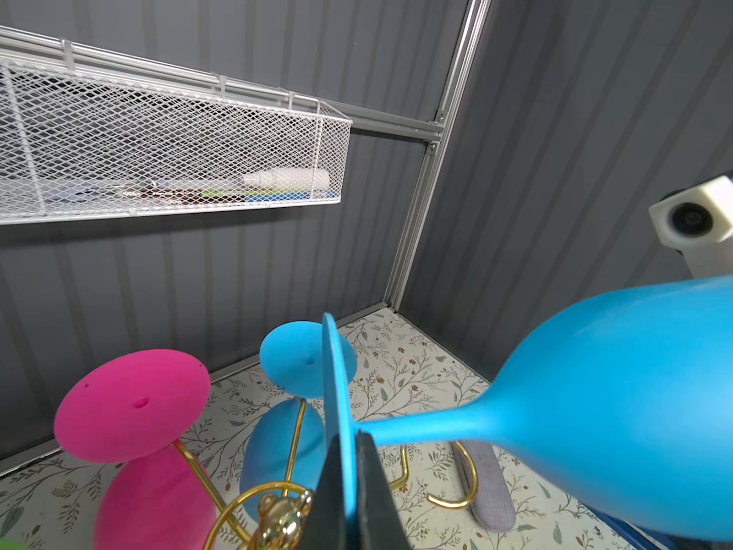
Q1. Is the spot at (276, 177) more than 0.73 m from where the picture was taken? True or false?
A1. False

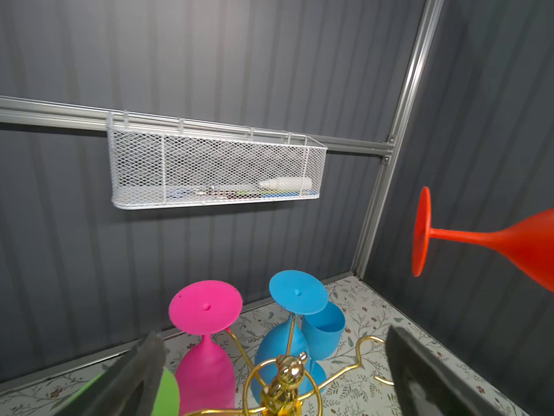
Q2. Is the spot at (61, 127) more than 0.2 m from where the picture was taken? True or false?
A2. True

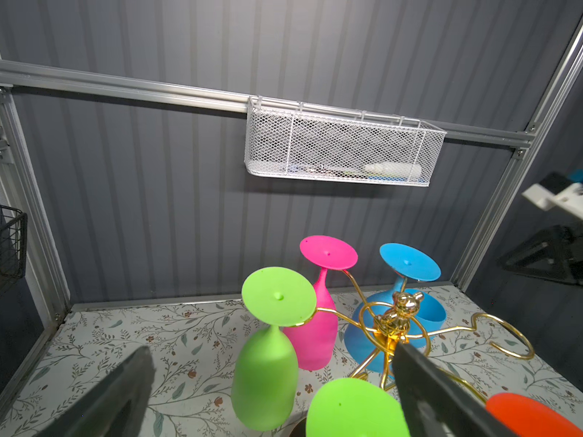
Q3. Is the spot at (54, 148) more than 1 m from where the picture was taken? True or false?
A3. False

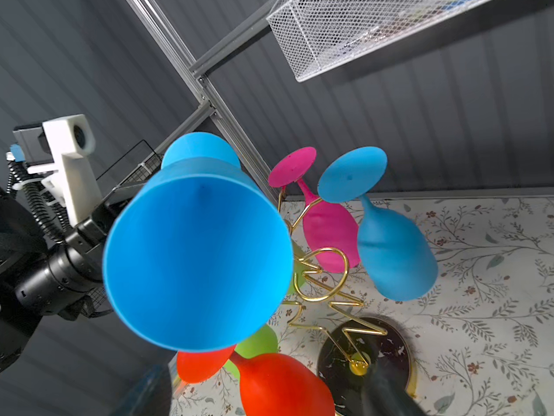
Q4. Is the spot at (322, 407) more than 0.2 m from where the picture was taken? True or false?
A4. True

